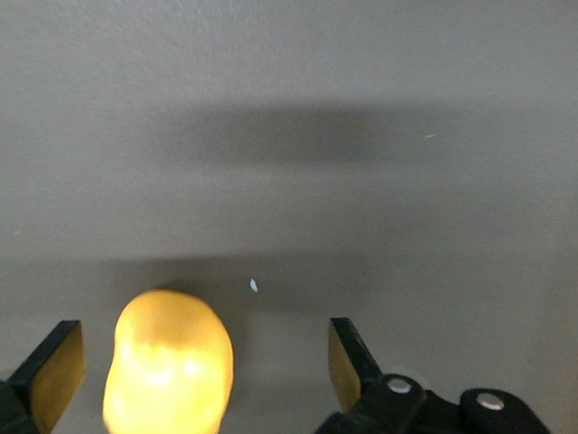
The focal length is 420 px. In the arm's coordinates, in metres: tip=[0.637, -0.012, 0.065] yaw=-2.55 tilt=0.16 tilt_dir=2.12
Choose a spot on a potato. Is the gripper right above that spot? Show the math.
Potato: pixel (168, 371)
Spot straight below the gripper: (215, 270)
Gap right in the picture ≈ -0.019 m
Gap up in the picture ≈ -0.022 m
Picture right, in the arm's axes = (cos(yaw), sin(yaw)) = (cos(-2.55), sin(-2.55)) = (-0.830, -0.558)
Picture up, in the arm's axes = (-sin(yaw), cos(yaw)) = (0.558, -0.830)
Move = gap right × picture right + gap up × picture up = -0.019 × (-0.830, -0.558) + (-0.022) × (0.558, -0.830) = (0.003, 0.029) m
Goal = tip + move = (0.637, -0.012) + (0.003, 0.029) = (0.640, 0.017) m
Length of the move = √(0.003² + 0.029²) = 0.029 m
Lined up (within 0.02 m)? 0.029 ≥ 0.02, so no
